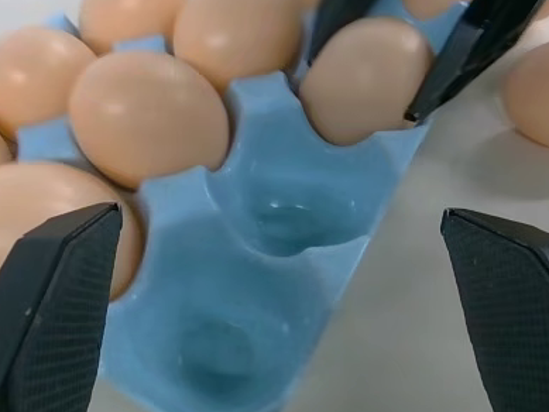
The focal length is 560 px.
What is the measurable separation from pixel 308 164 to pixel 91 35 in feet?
0.275

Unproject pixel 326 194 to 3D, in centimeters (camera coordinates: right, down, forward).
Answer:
(1.4, -0.3, 14.9)

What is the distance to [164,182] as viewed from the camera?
0.431 ft

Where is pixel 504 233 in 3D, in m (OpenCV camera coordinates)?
(0.034, 0.004, 0.085)

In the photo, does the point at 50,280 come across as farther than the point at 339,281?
No

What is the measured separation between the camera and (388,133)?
0.146 metres

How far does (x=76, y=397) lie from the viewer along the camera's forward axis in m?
0.076

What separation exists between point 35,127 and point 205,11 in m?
0.057

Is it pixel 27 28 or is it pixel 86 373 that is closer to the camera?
pixel 86 373

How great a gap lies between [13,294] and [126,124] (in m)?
0.072

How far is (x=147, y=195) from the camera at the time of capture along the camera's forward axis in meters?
0.130

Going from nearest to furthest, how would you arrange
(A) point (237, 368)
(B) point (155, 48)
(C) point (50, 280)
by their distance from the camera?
1. (C) point (50, 280)
2. (A) point (237, 368)
3. (B) point (155, 48)

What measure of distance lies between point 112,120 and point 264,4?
0.058m

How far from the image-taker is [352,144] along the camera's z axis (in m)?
0.153

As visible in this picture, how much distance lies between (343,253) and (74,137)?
7.4 cm

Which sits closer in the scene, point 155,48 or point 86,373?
point 86,373

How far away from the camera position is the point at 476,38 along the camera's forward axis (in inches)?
6.12

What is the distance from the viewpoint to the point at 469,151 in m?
0.186

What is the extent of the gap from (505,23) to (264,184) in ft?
0.264

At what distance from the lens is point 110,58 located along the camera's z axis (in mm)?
141

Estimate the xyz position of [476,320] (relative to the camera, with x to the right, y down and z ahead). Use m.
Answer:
(0.033, 0.019, 0.094)

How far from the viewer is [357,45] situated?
0.151m

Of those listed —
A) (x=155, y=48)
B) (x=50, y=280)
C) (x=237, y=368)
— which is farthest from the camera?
(x=155, y=48)
